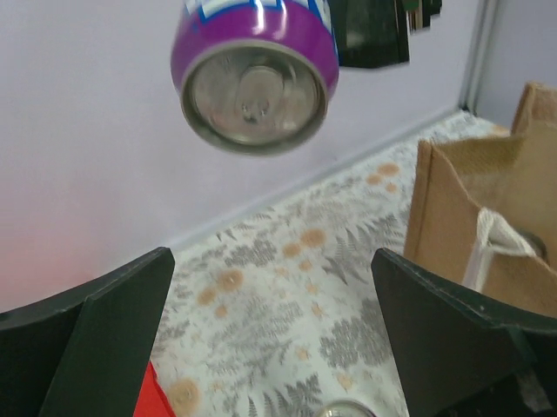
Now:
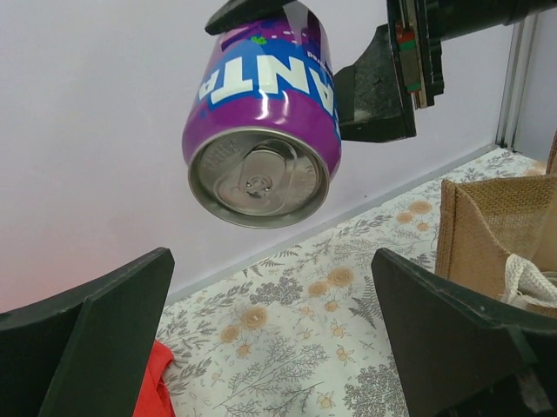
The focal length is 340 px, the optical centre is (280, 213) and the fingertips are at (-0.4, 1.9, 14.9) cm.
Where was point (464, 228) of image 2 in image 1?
[438, 187]
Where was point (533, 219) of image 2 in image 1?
[498, 178]
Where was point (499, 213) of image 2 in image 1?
[470, 172]
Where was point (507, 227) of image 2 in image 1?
[476, 185]
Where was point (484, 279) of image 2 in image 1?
[455, 234]
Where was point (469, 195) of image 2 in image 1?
[444, 155]
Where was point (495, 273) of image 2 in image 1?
[466, 227]
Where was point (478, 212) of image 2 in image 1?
[453, 171]
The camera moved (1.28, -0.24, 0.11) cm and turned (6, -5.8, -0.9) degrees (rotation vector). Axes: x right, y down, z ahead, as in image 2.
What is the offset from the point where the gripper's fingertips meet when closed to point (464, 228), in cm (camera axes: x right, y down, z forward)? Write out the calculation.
In image 1: (438, 187)
Lens distortion: small
Without the rotation = (438, 187) rotated by (-6, 5.8, 0.9) degrees = (482, 225)
Disparity in x = 482 - 464 = 18 px
Pixels from centre = 482 - 280 = 202 px
Depth = (focal length * move right - pixels from centre * move ahead) / disparity = (340 * 1.28 - 202 * 0.11) / 18 = (435.2 - 22.22) / 18 = 412.98 / 18 = 22.9 cm
Right of the camera = (x - centre x) * depth / focal length = (464 - 280) * 22.9 / 340 = 12.4 cm
Down from the camera = (y - centre y) * depth / focal length = (228 - 213) * 22.9 / 340 = 1.0 cm
Offset = (right, down, depth) - fingertips = (12.4, 1.0, 22.9) - (-0.4, 1.9, 14.9) = (12.8, -0.9, 8.0) cm
Between the fingers? no
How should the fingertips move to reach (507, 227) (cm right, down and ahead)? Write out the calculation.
In image 1: (476, 185)
Lens distortion: small
Without the rotation = (476, 185) rotated by (-6, 5.8, 0.9) degrees = (524, 224)
Disparity in x = 524 - 507 = 17 px
Pixels from centre = 524 - 280 = 244 px
Depth = (focal length * move right - pixels from centre * move ahead) / disparity = (340 * 1.28 - 244 * 0.11) / 17 = (435.2 - 26.84) / 17 = 408.36 / 17 = 24.0 cm
Right of the camera ≈ 16.3 cm
Down from the camera ≈ 1.0 cm
Offset = (right, down, depth) - fingertips = (16.3, 1.0, 24.0) - (-0.4, 1.9, 14.9) = (16.7, -0.9, 9.1) cm
Between the fingers? no
